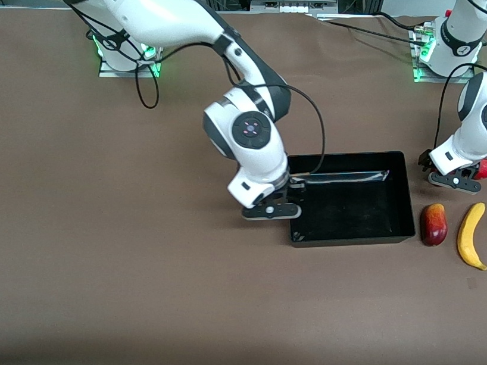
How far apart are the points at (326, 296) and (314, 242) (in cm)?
15.0
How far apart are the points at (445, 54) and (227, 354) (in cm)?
108.2
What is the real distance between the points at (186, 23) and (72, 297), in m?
0.771
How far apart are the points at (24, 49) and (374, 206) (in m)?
1.247
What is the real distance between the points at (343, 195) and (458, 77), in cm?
57.2
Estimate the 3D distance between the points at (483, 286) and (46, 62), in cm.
150.7
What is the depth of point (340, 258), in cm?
106.9
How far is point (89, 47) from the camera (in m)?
1.279
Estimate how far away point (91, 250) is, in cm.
107.3
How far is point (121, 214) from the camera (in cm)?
110.8
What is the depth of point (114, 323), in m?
1.013
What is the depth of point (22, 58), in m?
1.283
